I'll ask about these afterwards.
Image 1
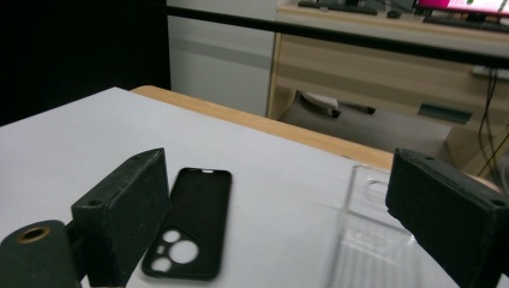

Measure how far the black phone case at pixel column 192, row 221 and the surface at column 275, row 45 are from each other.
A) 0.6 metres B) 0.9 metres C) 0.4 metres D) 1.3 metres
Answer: D
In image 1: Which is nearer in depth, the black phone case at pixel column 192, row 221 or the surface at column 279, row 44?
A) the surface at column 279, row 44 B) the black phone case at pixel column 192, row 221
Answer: B
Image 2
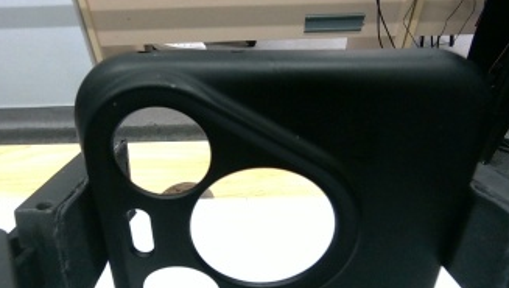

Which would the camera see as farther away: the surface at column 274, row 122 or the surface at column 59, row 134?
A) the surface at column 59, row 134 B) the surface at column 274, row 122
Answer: A
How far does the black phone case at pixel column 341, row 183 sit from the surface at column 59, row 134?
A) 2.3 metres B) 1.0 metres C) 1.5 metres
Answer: C
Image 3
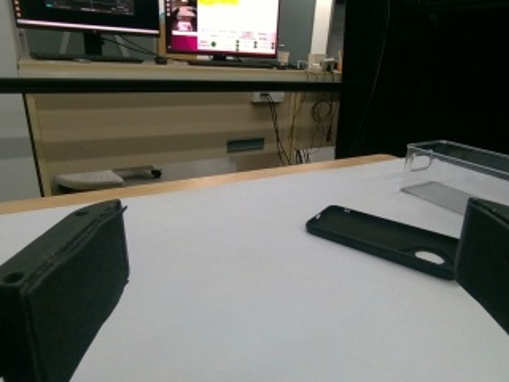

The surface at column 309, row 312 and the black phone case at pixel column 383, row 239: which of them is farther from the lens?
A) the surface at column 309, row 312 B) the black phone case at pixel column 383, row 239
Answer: B
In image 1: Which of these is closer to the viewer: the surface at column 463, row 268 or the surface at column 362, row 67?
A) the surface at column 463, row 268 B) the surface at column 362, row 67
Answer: A
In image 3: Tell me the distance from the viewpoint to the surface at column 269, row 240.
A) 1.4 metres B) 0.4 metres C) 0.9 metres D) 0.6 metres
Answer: B
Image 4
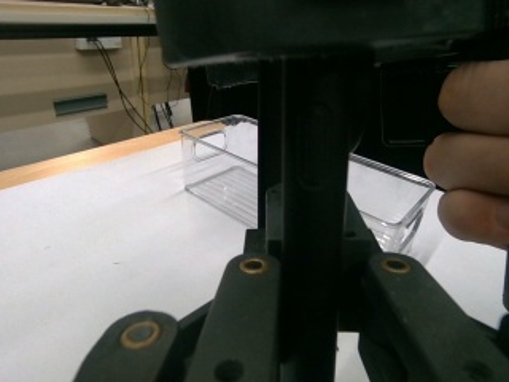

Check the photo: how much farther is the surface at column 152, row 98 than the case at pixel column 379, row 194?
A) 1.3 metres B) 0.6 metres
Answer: A
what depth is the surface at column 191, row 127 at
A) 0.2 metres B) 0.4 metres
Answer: B
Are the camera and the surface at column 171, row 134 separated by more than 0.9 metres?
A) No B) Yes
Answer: A
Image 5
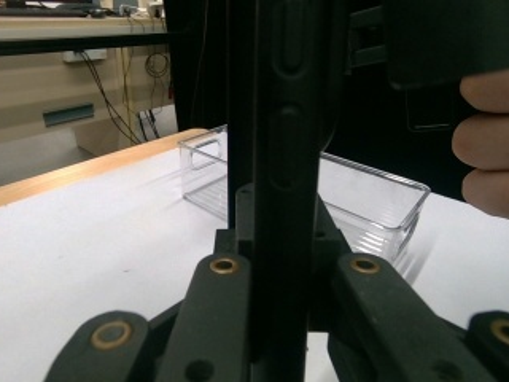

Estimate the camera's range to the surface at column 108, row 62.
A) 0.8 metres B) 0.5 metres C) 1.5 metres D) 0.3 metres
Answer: C
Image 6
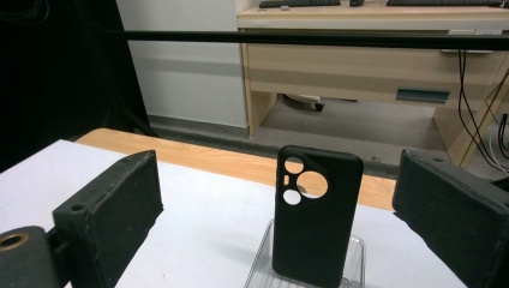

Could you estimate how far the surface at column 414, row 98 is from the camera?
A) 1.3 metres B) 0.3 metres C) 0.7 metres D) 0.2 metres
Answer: A
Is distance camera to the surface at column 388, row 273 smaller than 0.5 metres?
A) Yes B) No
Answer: A
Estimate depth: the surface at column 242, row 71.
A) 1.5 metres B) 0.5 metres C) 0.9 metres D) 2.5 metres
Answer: A
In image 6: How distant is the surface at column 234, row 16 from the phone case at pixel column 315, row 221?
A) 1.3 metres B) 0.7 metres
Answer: A
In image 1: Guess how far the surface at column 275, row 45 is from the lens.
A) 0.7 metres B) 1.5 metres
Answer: B
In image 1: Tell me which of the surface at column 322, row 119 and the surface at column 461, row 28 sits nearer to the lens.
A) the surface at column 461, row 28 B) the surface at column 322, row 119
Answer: A
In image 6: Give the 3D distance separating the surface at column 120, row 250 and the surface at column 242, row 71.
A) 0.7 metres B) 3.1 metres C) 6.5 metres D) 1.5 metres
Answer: D
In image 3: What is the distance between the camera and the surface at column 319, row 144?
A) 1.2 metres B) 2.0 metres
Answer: B
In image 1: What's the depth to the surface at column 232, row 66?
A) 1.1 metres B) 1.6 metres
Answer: B
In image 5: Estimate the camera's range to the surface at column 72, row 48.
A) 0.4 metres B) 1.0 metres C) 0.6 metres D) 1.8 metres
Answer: B
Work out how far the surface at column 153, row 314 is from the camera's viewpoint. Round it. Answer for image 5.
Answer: 0.3 metres
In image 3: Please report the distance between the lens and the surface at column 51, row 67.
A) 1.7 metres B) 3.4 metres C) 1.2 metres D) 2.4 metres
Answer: C
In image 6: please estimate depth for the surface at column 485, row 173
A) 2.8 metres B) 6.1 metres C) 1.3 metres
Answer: C
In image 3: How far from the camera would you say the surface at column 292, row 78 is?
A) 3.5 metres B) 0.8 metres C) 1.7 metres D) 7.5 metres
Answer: C
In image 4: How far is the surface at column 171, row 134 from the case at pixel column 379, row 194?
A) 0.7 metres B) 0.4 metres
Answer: B
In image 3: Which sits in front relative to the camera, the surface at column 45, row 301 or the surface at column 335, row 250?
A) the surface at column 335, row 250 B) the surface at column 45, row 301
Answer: B
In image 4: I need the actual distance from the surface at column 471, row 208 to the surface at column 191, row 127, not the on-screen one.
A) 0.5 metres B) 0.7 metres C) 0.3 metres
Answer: C
